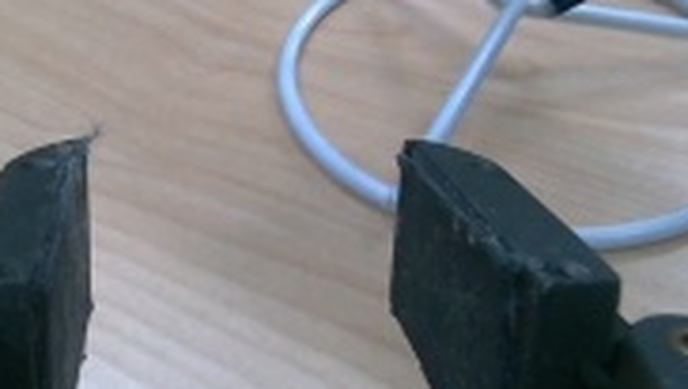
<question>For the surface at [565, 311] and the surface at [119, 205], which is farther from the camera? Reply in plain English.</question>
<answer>Checking the surface at [565, 311] against the surface at [119, 205], the farther from the camera turns out to be the surface at [119, 205].</answer>
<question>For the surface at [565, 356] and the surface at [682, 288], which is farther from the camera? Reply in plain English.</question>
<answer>Checking the surface at [565, 356] against the surface at [682, 288], the farther from the camera turns out to be the surface at [682, 288].</answer>
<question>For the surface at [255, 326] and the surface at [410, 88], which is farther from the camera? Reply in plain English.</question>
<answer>Checking the surface at [255, 326] against the surface at [410, 88], the farther from the camera turns out to be the surface at [410, 88].</answer>
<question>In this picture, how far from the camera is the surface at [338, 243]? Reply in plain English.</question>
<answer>The surface at [338, 243] has a depth from the camera of 20.9 centimetres.</answer>
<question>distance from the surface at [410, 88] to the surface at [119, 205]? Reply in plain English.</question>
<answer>The Euclidean distance from the surface at [410, 88] to the surface at [119, 205] measures 9.3 centimetres.</answer>
